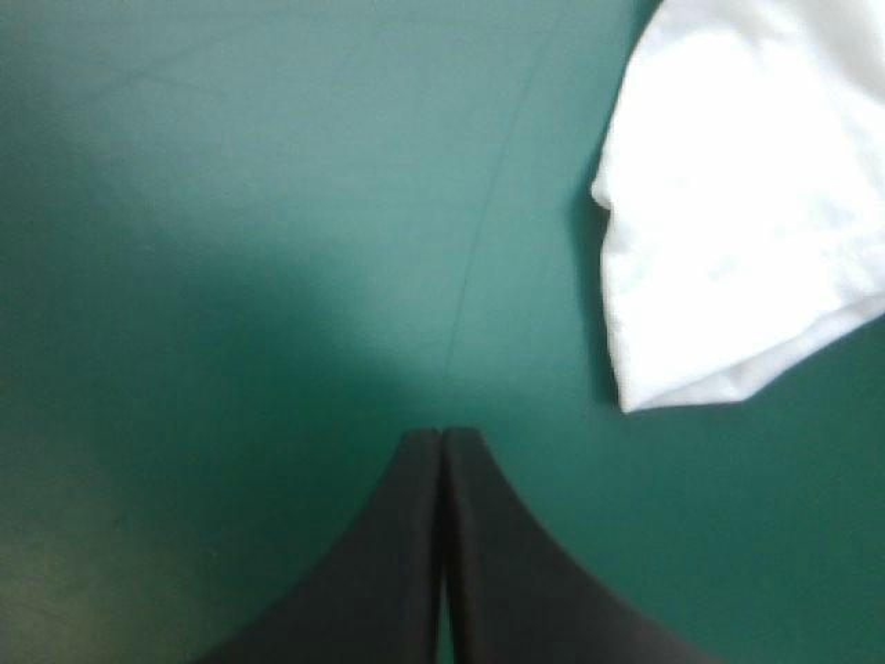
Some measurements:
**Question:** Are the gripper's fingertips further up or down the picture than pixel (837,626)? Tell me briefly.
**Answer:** The gripper's fingertips are further up in the picture.

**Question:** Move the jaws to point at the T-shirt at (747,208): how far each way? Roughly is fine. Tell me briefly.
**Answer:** Roughly 8 centimetres to the right and 3 centimetres up.

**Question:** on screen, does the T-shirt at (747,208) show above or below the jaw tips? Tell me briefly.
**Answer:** In the photo, the T-shirt at (747,208) is above the jaw tips.

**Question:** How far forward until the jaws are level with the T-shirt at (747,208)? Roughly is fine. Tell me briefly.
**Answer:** 7 centimetres along the approach axis.

